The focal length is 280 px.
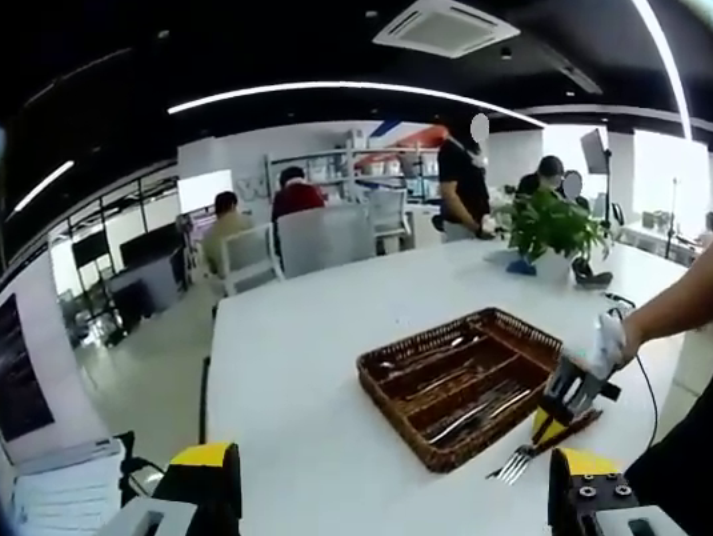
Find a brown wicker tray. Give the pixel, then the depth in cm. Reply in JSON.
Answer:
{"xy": [396, 376], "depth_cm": 43.7}

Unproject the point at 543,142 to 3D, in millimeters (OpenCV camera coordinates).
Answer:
(3434, -2634, 4184)

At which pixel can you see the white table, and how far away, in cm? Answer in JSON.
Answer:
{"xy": [303, 408], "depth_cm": 41.7}

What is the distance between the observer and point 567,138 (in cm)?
371.7

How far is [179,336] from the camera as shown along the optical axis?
2.491 m

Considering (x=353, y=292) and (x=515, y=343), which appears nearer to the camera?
(x=515, y=343)

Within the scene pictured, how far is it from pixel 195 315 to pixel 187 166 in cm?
258.8

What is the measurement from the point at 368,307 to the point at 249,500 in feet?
1.916

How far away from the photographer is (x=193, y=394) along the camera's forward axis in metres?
1.631

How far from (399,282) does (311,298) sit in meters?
0.297

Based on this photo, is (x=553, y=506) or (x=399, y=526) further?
(x=399, y=526)

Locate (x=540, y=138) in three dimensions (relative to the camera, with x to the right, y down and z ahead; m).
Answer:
(3.387, -2.717, 4.194)

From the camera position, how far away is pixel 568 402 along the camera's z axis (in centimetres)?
25.9

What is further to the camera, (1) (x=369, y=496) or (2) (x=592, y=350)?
(1) (x=369, y=496)

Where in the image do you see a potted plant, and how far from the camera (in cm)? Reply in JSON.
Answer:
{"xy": [551, 223], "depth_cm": 73.0}

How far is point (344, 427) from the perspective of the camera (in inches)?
14.61

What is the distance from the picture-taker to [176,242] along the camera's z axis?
12.109ft

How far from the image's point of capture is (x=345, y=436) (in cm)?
35.2

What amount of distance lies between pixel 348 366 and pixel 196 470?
481 mm

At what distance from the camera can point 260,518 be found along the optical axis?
227mm

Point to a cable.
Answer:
(643,368)
